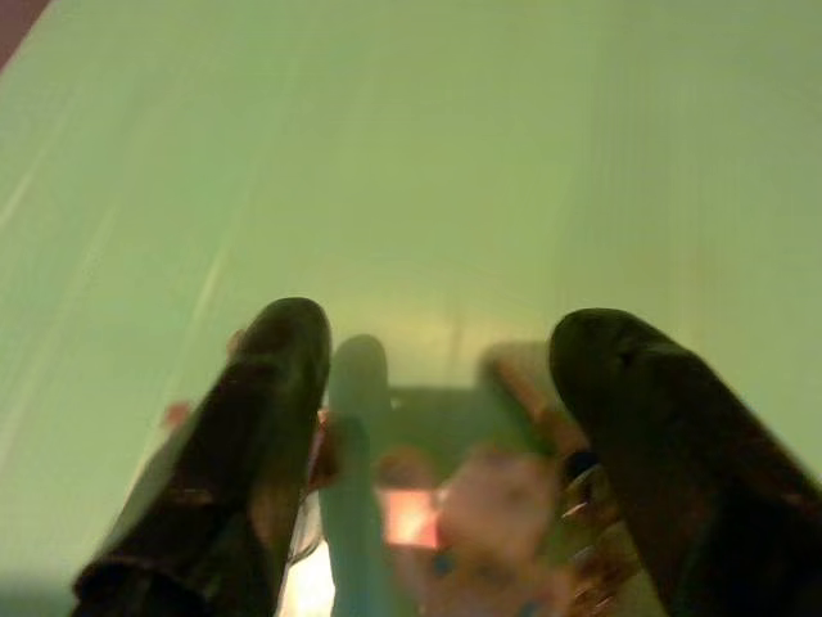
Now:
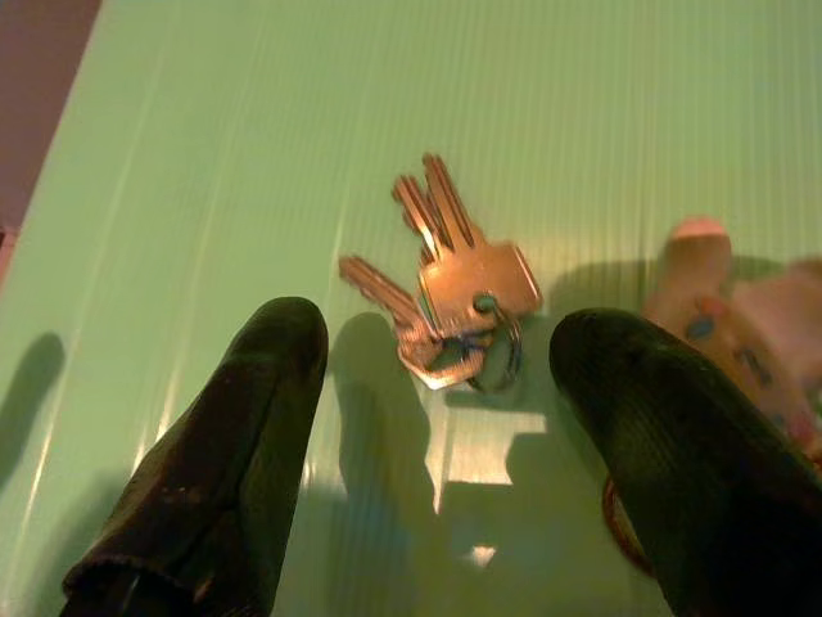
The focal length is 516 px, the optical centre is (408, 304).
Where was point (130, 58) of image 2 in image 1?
out of view
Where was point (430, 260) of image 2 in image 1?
hidden
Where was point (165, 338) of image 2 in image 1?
out of view
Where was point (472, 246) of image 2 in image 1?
hidden
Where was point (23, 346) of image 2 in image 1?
out of view
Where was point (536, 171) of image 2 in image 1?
hidden
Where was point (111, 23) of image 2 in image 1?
out of view
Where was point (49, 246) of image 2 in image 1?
out of view
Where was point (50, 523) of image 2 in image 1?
out of view
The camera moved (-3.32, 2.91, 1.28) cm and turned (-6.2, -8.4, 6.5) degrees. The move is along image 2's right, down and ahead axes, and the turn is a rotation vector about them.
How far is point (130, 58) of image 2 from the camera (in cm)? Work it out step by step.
Match in image 1: out of view, so can't triangulate
Estimated depth ≈ 17.7 cm
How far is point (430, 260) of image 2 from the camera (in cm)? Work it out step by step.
Match in image 1: hidden, so can't triangulate
Estimated depth ≈ 12.0 cm
